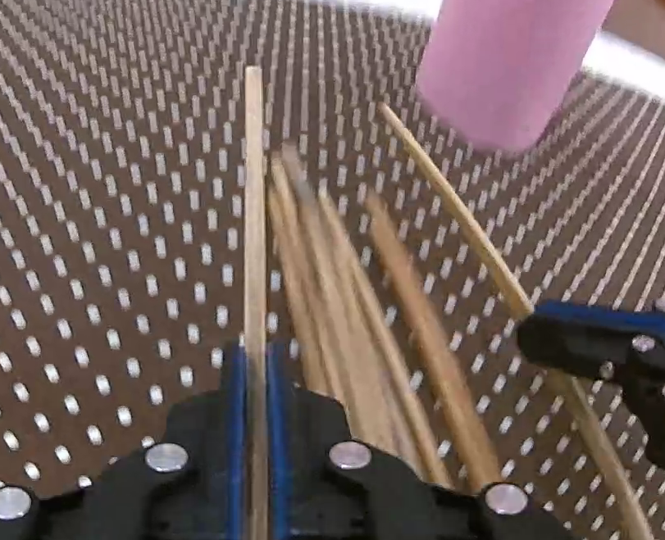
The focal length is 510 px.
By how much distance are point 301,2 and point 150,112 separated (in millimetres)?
146

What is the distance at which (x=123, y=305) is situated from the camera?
16.3cm

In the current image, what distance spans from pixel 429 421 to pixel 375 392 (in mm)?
23

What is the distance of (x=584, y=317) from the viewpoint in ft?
0.48

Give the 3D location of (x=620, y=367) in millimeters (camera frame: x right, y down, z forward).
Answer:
(82, 28, 125)

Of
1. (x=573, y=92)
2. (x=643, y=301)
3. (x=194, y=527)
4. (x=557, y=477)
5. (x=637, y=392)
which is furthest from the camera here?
(x=573, y=92)

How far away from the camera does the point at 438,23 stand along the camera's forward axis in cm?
23.8

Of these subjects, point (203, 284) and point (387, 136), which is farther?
point (387, 136)

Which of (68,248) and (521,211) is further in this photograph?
(521,211)

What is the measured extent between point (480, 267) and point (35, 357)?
0.568 feet

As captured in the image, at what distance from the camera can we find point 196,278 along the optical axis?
6.82 inches

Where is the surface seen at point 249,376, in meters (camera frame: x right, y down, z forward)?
(-0.020, 0.026, 0.121)

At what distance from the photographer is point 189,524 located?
0.07m

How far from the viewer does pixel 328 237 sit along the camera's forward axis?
0.19m

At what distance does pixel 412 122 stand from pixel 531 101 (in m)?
0.06

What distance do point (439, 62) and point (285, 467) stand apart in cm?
22.2

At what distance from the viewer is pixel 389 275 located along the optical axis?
0.19 m

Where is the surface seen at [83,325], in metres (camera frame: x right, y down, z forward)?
(-0.082, 0.020, 0.152)

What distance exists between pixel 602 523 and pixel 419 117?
0.685 feet

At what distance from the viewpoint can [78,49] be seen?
0.23 meters

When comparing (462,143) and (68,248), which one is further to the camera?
(462,143)

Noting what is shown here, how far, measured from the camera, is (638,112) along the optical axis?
1.074 feet

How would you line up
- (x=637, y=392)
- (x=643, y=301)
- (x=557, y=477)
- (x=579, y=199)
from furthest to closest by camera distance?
1. (x=579, y=199)
2. (x=643, y=301)
3. (x=557, y=477)
4. (x=637, y=392)
